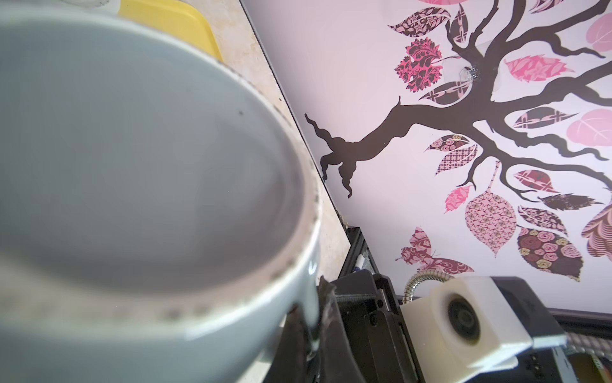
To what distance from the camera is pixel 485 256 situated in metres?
0.527

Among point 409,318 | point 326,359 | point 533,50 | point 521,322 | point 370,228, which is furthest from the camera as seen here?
point 370,228

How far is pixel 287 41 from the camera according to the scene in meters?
0.507

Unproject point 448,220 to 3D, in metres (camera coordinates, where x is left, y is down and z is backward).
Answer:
(-0.342, 0.089, -0.527)

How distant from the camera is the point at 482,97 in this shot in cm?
39.6

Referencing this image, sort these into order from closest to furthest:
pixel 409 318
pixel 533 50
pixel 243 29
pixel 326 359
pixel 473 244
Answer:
pixel 326 359, pixel 409 318, pixel 533 50, pixel 243 29, pixel 473 244

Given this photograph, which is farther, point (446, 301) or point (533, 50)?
point (533, 50)

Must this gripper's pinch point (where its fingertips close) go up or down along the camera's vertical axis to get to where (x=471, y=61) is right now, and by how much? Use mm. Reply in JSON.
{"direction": "up", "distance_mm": 251}

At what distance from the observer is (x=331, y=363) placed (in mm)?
60

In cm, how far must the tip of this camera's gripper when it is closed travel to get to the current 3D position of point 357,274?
8.5

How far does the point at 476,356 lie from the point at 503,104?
44.4 centimetres

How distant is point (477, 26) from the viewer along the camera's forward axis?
359 millimetres

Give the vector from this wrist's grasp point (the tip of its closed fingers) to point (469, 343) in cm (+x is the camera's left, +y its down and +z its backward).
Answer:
(-8.2, 2.6, -1.4)

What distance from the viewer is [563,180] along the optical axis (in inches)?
15.60

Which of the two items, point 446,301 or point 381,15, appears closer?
point 446,301

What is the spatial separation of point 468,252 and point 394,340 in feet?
1.732

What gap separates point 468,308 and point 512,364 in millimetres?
38

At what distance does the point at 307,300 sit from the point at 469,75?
18.99 inches

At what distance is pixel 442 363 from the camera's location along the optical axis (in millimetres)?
130

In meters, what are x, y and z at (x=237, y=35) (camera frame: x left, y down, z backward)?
(0.140, -0.267, -0.417)

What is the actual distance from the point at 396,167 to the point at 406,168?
0.078ft

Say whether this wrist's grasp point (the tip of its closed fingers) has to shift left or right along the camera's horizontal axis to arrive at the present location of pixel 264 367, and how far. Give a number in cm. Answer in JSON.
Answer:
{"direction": "left", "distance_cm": 6.4}

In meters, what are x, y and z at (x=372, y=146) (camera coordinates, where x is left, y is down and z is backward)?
(-0.154, -0.081, -0.531)

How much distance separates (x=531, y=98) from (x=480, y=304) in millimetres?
440

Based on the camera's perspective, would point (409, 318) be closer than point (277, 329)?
No

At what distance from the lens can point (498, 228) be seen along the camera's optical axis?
0.485 m

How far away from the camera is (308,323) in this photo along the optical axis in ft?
0.255
